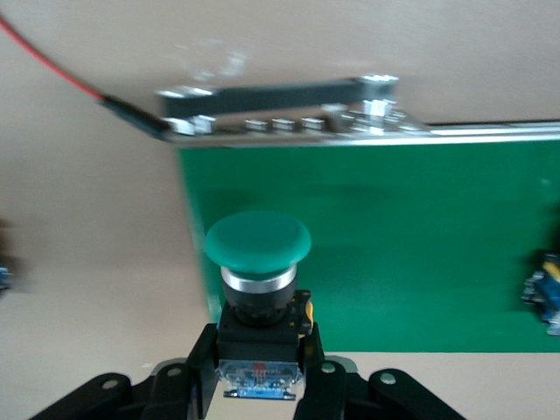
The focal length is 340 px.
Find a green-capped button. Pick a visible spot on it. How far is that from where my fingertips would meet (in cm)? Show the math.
Where the fingertips would meet: at (261, 342), depth ≈ 16.4 cm
Green-capped button: at (251, 242), depth ≈ 13.0 cm
Forward = object depth − fingertip depth = 13.0 − 16.4 = -3.4 cm
Right of the fingertips ≈ -0.2 cm
Down from the fingertips ≈ -5.1 cm
Distance = √(forward² + right² + down²) = √((-3.4)² + (-0.2)² + (-5.1)²) = 6.1 cm
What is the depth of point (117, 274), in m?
0.298
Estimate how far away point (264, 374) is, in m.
0.142
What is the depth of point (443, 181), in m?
0.175
